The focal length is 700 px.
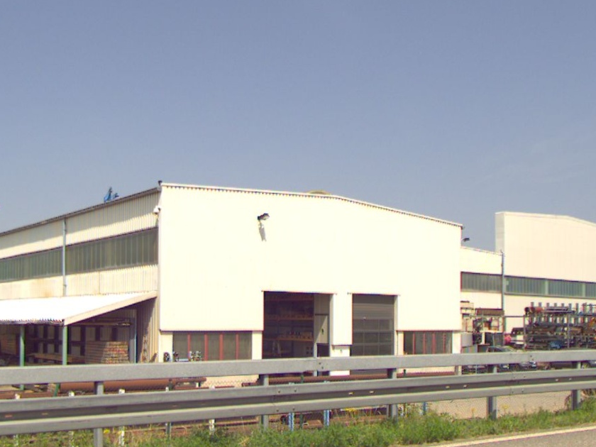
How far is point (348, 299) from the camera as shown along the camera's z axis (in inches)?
1419

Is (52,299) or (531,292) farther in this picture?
(531,292)

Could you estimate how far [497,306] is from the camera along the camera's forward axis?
59.2 m

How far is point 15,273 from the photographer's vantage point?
40.1 metres

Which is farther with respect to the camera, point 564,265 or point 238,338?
point 564,265

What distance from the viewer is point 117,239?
30994 millimetres

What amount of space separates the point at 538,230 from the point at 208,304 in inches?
1738

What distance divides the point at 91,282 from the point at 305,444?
27586 millimetres

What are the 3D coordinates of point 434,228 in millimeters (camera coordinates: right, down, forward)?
(7509, 327, 41110)

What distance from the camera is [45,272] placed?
36825 millimetres

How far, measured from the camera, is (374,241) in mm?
37581

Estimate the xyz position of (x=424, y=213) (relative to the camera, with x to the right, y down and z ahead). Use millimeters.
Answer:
(6851, -446, 40612)

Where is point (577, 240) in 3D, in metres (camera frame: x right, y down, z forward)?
(25.90, 1.78, 70.87)

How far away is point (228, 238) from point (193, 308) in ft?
11.6

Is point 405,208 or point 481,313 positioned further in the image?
point 481,313

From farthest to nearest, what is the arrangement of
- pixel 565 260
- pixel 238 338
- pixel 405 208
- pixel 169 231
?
1. pixel 565 260
2. pixel 405 208
3. pixel 238 338
4. pixel 169 231

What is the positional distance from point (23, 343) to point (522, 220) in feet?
148

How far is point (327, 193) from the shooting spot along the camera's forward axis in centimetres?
3545

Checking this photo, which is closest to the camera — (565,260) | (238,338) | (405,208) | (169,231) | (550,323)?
(169,231)

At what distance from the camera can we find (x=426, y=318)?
4003cm

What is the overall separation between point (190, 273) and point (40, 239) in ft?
41.7

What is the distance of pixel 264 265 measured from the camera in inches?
1273

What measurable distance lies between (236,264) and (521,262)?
130 ft
